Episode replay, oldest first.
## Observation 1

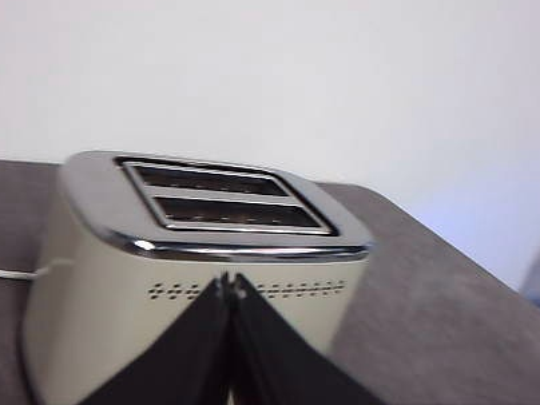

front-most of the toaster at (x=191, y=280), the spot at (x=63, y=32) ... The toaster at (x=191, y=280).
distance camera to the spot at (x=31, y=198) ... 74.1 centimetres.
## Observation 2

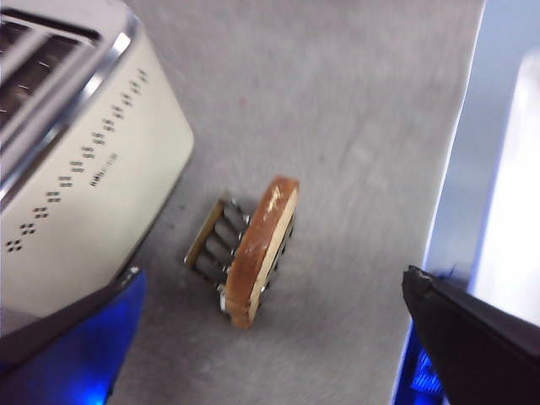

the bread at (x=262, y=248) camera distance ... 24.6 centimetres.
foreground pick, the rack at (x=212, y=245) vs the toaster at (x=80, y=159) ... The toaster.
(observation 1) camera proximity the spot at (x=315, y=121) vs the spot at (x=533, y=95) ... The spot at (x=315, y=121).
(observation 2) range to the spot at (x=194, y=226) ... 41.3 centimetres.
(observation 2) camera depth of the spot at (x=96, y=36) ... 29.7 centimetres.
